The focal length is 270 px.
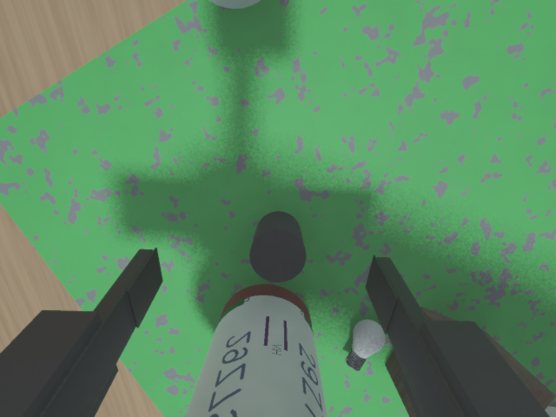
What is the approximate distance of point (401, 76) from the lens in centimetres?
16.1

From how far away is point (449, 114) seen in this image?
0.544 feet

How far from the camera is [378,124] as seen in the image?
168 mm

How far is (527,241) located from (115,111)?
0.919 feet

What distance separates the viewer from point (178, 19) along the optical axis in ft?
0.510

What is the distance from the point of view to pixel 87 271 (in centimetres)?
19.2

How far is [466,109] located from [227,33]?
149 millimetres

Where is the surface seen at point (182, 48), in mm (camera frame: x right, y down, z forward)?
(-55, -93, 159)

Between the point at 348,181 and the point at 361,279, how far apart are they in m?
0.070

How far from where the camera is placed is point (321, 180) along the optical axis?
0.576 feet

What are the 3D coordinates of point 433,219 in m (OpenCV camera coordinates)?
(0.103, 0.007, 0.181)

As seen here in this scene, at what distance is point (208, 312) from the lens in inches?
7.80

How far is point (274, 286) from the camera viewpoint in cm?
19.1

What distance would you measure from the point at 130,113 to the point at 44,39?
0.063 m

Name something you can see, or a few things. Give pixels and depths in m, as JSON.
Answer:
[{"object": "bulb", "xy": [365, 343], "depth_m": 0.180}, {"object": "cylinder", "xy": [278, 248], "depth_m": 0.144}]

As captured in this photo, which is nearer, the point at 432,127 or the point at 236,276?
the point at 432,127
